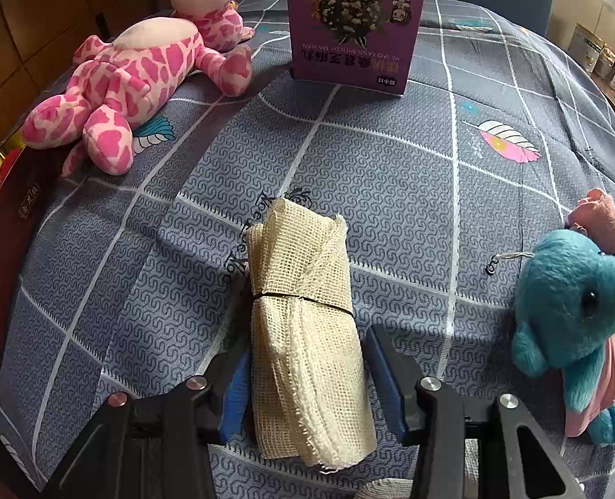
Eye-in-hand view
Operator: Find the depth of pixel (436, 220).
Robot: 14.6 cm.
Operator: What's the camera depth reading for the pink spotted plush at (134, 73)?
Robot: 14.9 cm.
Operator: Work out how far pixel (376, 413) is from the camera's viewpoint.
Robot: 10.0 cm.
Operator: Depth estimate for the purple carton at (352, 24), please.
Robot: 15.6 cm.
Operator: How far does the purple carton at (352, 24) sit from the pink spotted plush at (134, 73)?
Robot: 17.0 cm.
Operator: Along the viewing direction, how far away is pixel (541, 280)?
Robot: 9.0 cm.
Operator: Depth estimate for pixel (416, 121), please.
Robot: 18.8 cm.
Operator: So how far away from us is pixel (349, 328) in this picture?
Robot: 10.2 cm.
